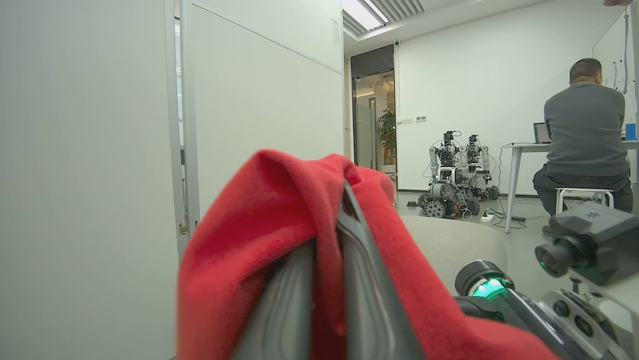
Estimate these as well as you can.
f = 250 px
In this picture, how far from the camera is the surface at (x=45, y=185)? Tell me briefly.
I'd say 52.6 cm.
